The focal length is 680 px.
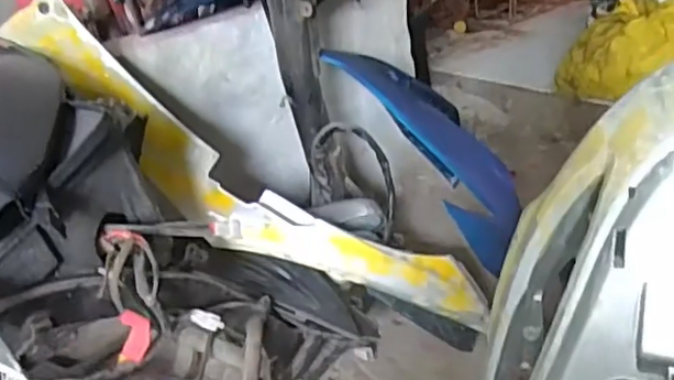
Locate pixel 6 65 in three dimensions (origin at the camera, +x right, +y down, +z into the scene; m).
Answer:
(-0.362, -0.136, 0.741)

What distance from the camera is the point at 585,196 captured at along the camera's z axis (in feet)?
2.04

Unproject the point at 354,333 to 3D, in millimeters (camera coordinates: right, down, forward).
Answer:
(23, 183, 877)

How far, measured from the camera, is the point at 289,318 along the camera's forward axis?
3.021ft

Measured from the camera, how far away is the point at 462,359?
0.99 metres

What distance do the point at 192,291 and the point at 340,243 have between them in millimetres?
253

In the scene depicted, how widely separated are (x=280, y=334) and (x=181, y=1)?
1.714 ft

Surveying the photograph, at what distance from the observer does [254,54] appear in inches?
45.63

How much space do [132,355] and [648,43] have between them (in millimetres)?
1146

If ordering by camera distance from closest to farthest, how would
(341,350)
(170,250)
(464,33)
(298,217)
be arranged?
(170,250)
(298,217)
(341,350)
(464,33)

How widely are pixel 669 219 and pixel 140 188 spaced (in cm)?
51.1

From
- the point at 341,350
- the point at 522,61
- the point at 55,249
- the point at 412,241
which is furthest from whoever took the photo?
the point at 522,61

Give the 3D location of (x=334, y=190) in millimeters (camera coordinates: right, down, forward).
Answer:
(-4, 0, 1088)

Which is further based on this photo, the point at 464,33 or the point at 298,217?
the point at 464,33

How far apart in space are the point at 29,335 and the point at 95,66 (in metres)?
0.46

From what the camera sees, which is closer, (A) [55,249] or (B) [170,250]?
(A) [55,249]

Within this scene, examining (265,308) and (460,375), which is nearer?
(265,308)

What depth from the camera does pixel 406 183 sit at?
139.0cm

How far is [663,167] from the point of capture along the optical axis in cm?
55.8

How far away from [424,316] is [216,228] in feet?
1.21

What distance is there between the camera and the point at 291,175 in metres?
1.28

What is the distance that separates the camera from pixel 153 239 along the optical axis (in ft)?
2.52

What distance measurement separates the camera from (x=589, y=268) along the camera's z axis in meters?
0.59
